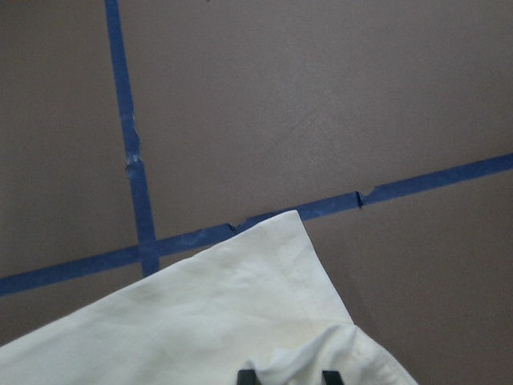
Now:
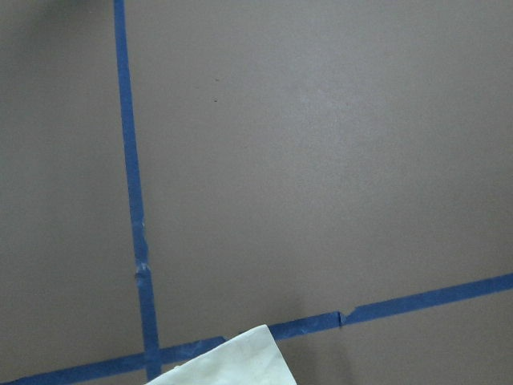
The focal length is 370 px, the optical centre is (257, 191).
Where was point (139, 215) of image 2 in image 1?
[128, 109]
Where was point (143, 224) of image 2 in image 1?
[133, 117]
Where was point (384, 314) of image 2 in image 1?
[407, 192]
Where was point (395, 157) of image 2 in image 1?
[404, 45]
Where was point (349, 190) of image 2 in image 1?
[358, 76]
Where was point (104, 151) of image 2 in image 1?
[88, 51]
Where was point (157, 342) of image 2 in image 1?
[153, 234]
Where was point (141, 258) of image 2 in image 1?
[132, 150]
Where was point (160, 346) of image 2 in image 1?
[157, 238]
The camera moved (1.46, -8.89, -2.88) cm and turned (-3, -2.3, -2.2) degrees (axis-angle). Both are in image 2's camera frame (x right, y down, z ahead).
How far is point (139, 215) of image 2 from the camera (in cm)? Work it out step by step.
Match in image 1: (128, 109)
Lens distortion: small
With the camera's turn undone = (128, 109) rotated by (3, 2.3, 2.2) degrees = (146, 85)
Shift in y = 85 − 215 = -130 px
Pixels from centre = 85 − 191 = -106 px
Depth = (focal length × move down − pixels from centre × move ahead) / shift = (370 × (-8.89) − (-106) × (-2.88)) / (-130) = (-3289.3 − 305.28) / (-130) = -3594.58 / (-130) = 27.7 cm
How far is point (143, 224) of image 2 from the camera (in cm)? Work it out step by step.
Match in image 1: (133, 117)
Lens distortion: small
With the camera's turn undone = (133, 117) rotated by (3, 2.3, 2.2) degrees = (151, 93)
Shift in y = 93 − 224 = -131 px
Pixels from centre = 93 − 191 = -98 px
Depth = (focal length × move down − pixels from centre × move ahead) / shift = (370 × (-8.89) − (-98) × (-2.88)) / (-131) = (-3289.3 − 282.24) / (-131) = -3571.54 / (-131) = 27.3 cm
